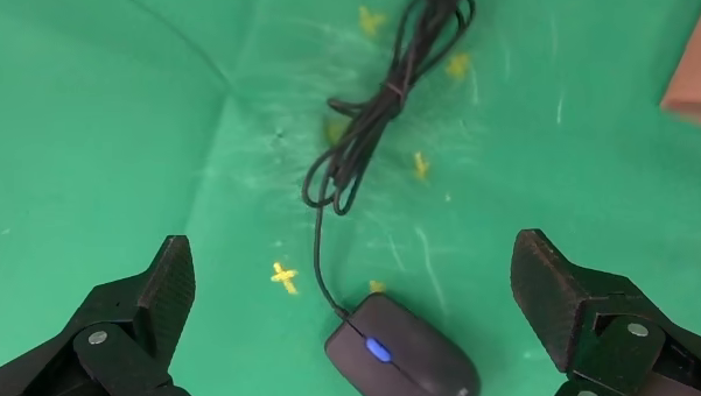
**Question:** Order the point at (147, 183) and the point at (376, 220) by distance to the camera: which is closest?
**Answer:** the point at (147, 183)

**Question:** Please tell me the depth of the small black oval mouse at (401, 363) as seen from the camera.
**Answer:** 299 mm

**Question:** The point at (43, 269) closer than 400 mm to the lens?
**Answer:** yes

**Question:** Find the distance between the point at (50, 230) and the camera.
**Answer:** 246 mm

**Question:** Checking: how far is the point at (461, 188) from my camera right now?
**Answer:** 301 mm

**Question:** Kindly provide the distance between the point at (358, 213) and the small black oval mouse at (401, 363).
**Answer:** 93 mm

